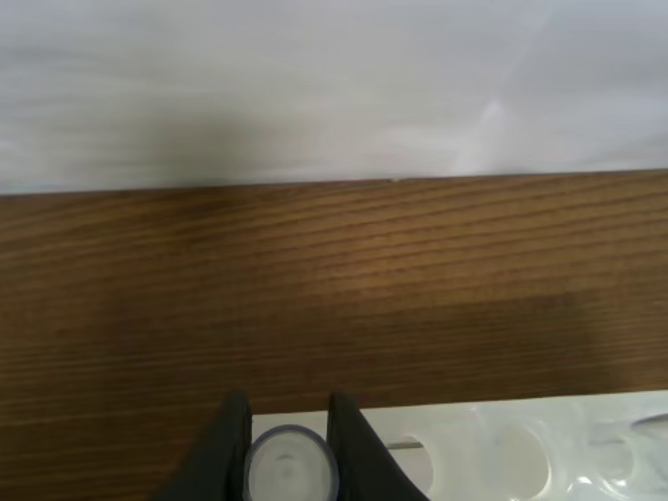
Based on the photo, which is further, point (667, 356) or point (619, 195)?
point (619, 195)

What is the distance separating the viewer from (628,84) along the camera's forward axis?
238 millimetres

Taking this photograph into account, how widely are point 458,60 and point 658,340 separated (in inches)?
6.92

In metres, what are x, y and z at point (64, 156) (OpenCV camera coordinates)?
(-0.145, -0.051, 0.229)

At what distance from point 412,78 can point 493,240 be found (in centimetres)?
10.4

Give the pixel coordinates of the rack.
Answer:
[576, 446]

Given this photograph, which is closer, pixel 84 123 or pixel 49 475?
pixel 49 475

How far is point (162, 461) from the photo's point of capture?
0.621ft

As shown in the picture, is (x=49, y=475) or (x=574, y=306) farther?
(x=574, y=306)

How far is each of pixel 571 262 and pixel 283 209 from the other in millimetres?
164

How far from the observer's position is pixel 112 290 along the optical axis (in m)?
0.224

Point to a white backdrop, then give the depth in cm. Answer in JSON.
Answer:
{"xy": [298, 84], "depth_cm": 20.9}

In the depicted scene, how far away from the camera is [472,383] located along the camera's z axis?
0.732 ft

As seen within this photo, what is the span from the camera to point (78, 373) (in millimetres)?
202

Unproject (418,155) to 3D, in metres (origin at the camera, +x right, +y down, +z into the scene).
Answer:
(0.047, -0.054, 0.263)

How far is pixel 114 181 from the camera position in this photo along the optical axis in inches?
9.81

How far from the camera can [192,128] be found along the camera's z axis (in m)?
0.224

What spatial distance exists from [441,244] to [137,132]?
0.174 metres

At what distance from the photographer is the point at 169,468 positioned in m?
0.188

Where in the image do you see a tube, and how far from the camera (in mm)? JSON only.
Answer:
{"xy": [291, 466], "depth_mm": 75}
